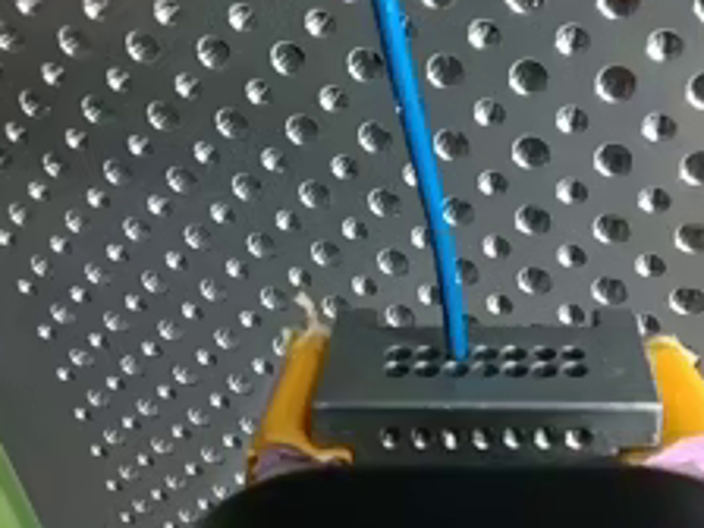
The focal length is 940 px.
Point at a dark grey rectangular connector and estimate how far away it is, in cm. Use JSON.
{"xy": [548, 397], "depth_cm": 10.6}
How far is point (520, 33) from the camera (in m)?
0.211
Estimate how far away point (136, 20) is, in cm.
23.7
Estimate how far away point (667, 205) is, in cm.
22.9
